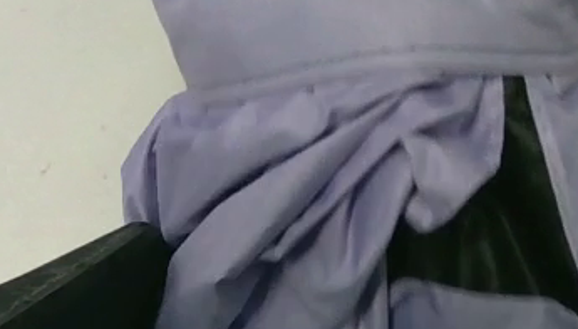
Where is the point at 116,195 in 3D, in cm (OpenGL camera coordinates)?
(-11.6, -2.1, -52.2)

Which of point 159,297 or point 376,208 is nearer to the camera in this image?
point 376,208

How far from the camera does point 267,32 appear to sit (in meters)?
0.100

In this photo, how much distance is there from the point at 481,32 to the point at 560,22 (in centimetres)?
1.1

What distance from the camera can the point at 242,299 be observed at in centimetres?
11.3

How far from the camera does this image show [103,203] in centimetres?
52.1

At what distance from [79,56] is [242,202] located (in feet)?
1.649

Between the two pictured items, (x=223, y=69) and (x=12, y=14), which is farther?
(x=12, y=14)

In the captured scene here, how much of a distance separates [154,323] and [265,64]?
0.067m

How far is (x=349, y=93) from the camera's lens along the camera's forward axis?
96 millimetres

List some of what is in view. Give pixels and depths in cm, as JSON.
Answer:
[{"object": "umbrella", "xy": [362, 136], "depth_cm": 9.6}]

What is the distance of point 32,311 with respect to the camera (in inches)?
4.08

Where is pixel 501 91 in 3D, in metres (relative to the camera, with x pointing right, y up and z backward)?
(0.028, 0.010, -0.093)

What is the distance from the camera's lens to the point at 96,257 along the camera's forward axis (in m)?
0.125

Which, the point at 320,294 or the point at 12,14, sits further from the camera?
the point at 12,14

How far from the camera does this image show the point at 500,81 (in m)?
0.093

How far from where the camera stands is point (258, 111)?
0.337 ft

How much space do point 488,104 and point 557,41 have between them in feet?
0.041
